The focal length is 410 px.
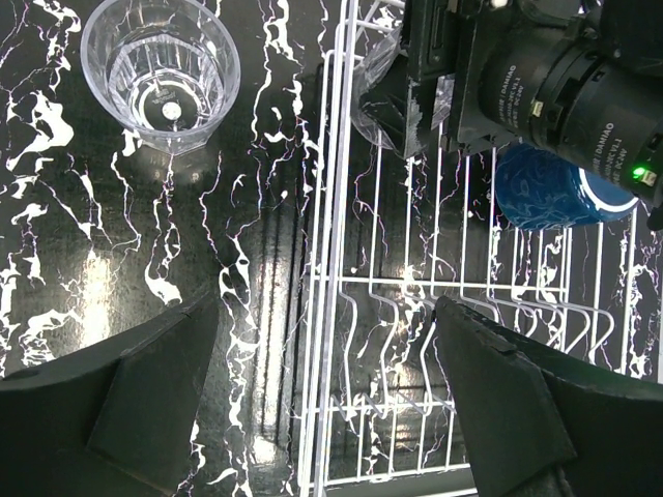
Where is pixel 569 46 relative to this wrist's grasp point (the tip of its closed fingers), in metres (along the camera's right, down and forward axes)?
(0.108, -0.112, 0.031)

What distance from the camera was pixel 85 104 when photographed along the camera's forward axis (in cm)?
29.0

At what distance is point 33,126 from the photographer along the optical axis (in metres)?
0.28

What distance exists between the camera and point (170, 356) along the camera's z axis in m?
0.10

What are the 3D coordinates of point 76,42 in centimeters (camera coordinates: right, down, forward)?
(-18.5, -15.1, 28.7)

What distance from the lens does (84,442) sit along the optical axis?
0.07m

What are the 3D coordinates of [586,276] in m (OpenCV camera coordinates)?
(0.289, 0.028, 0.457)

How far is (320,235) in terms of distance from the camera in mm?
350

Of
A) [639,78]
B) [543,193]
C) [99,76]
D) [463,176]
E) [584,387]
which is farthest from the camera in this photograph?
[463,176]

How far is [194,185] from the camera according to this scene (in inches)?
12.41

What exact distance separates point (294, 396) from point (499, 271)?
0.786 feet

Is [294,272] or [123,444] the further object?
[294,272]

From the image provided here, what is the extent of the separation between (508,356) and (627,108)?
0.434 feet

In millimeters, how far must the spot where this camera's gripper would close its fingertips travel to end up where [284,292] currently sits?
195

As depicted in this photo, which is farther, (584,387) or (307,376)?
(307,376)

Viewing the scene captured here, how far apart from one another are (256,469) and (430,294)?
0.712 feet

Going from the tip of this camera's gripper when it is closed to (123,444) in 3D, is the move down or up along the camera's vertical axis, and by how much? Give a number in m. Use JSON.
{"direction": "down", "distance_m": 0.020}

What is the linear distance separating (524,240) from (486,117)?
0.772 ft

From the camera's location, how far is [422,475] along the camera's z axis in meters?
0.38

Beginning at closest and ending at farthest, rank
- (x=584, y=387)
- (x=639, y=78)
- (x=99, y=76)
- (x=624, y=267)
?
(x=584, y=387) < (x=639, y=78) < (x=99, y=76) < (x=624, y=267)

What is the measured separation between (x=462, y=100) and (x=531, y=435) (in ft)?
0.61

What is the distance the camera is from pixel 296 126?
0.34m

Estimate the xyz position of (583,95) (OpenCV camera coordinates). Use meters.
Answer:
(0.109, -0.068, 0.173)

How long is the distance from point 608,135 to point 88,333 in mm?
337

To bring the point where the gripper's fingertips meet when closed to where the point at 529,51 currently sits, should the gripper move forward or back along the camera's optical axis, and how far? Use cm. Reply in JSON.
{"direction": "forward", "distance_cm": 4.2}

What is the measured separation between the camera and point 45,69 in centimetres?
28.1

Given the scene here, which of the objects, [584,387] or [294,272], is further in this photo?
[294,272]
